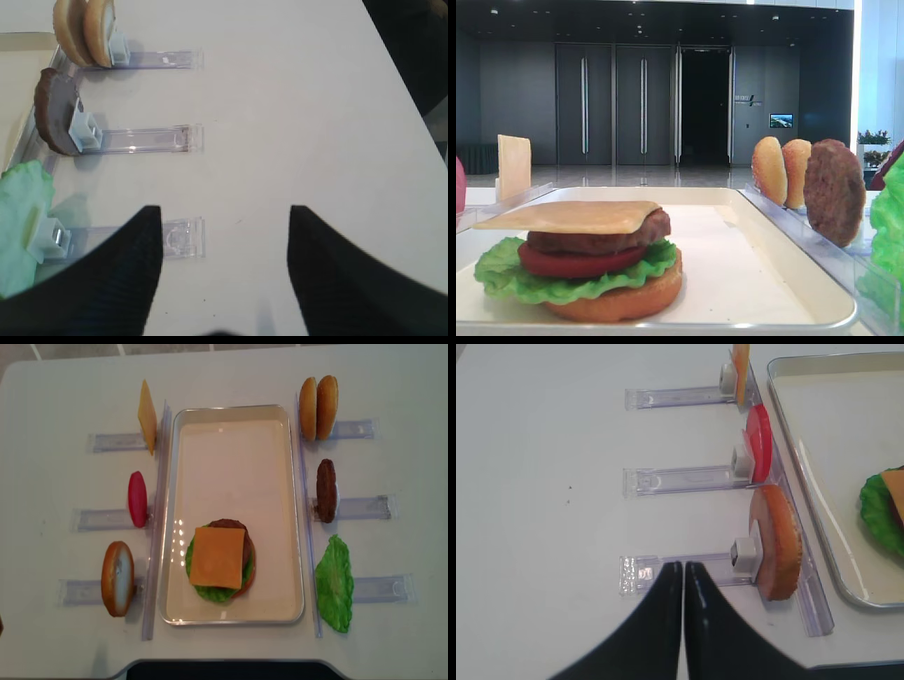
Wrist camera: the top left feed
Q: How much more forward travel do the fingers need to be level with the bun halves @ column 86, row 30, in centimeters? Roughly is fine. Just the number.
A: 34
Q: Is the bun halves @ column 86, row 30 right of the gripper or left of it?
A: left
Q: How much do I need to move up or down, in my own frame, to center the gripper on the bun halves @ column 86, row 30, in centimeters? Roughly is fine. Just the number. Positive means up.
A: 6
